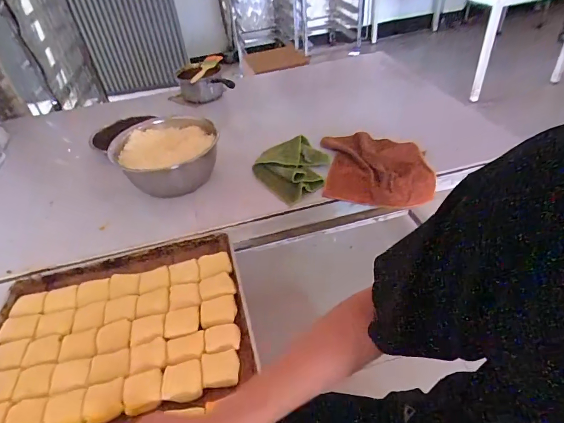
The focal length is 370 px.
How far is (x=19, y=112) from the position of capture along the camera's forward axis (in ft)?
6.335

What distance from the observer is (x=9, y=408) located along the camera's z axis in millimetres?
495

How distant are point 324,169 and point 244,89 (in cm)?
64.9

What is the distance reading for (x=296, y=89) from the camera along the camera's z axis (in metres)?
1.484

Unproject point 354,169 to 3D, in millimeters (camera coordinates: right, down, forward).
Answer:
(175, -100, 880)

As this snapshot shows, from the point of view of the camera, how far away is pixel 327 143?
0.949 meters

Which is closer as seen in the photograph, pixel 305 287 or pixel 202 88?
pixel 202 88

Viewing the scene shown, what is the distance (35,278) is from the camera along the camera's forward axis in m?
0.676

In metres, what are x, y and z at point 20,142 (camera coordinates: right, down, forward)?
(-0.952, -0.251, 1.338)

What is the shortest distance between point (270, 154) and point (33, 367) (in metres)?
0.606

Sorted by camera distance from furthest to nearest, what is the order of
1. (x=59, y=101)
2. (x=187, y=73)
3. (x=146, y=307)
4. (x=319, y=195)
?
(x=59, y=101) > (x=187, y=73) > (x=319, y=195) > (x=146, y=307)

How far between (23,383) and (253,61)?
187.1 centimetres

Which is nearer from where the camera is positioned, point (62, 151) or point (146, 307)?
point (146, 307)

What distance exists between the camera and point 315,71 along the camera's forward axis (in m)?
1.415

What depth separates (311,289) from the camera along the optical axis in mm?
1473

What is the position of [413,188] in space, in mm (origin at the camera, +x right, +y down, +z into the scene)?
(297, -52, 829)

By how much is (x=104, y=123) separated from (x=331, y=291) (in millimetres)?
1100

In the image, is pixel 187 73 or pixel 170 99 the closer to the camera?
pixel 187 73

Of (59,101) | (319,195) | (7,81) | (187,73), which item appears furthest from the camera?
(7,81)

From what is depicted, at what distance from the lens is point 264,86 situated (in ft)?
4.622

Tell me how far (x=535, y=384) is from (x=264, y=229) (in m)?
0.526

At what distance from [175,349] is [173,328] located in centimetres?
3.6

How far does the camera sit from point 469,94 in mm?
2433
